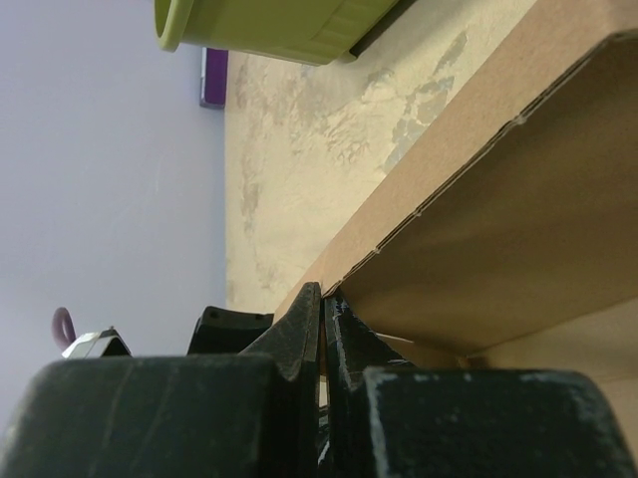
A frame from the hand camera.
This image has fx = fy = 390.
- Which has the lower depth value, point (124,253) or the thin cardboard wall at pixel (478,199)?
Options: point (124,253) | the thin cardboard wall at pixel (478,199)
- the thin cardboard wall at pixel (478,199)
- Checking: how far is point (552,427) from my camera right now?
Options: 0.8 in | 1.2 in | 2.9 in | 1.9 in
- 1.2 in
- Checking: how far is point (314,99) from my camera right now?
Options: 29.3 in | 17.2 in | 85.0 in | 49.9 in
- 17.2 in
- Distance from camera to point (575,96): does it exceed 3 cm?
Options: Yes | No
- Yes
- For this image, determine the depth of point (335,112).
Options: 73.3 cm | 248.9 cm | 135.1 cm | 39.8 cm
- 39.8 cm
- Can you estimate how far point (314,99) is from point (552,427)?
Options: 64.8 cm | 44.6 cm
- 44.6 cm
